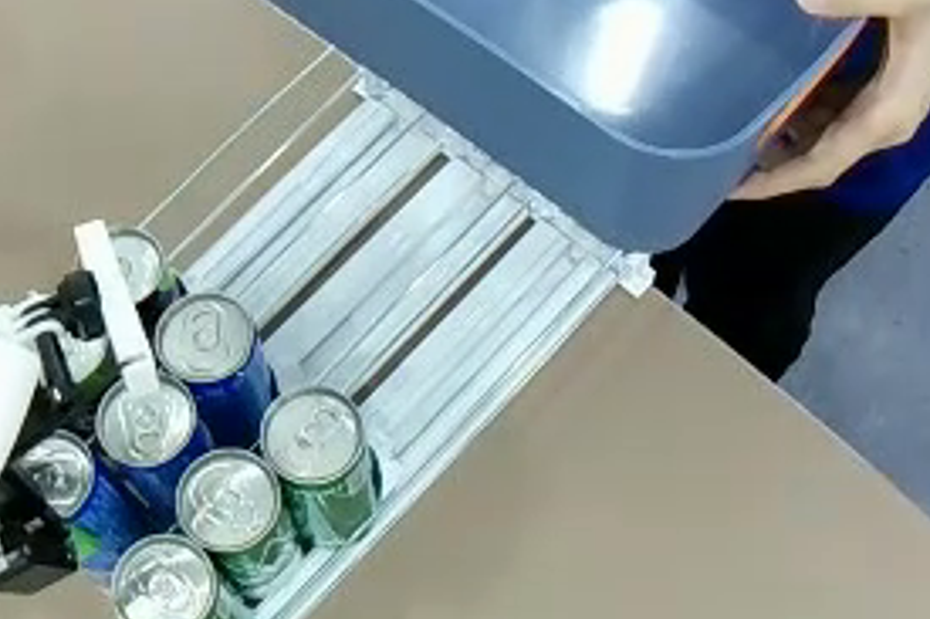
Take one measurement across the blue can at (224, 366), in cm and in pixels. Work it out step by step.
Actual size ≈ 4.3 cm
Edge pixels: (189, 391), (259, 344)
Size in pixels = √((259 - 189)² + (391 - 344)²) = 84 px
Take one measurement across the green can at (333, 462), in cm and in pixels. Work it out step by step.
Actual size ≈ 4.6 cm
Edge pixels: (282, 481), (371, 449)
Size in pixels = √((371 - 282)² + (481 - 449)²) = 95 px
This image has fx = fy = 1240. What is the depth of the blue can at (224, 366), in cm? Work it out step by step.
Depth = focal length × actual size / size in pixels = 1240 × 4.3 / 84 = 63.5 cm
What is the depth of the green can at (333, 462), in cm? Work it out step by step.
Depth = focal length × actual size / size in pixels = 1240 × 4.6 / 95 = 60.0 cm
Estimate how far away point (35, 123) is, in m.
0.864
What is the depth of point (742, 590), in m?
0.681
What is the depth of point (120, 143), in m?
0.847
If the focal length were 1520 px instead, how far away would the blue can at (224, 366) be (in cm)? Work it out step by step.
Depth = focal length × actual size / size in pixels = 1520 × 4.3 / 84 = 77.8 cm
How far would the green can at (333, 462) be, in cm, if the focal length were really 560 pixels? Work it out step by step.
Depth = focal length × actual size / size in pixels = 560 × 4.6 / 95 = 27.1 cm
